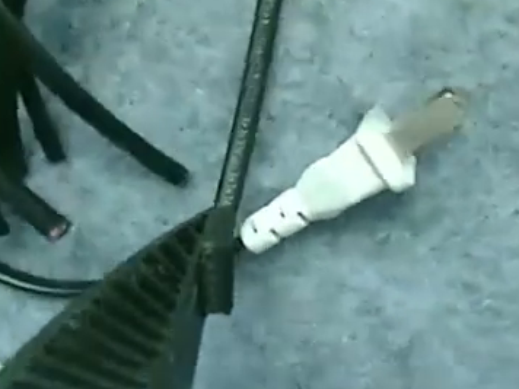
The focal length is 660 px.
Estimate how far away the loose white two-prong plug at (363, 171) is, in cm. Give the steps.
True size ≈ 4.6 cm
Edges: (292, 234), (454, 92)
Size in the image = √((454 − 292)² + (234 − 92)²) = 215 px
Depth = focal length × true size ÷ size in the image = 660 × 4.6 ÷ 215 = 14.1 cm
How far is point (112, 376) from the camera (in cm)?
8.6
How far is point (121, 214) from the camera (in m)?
0.150
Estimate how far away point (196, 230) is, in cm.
11.5
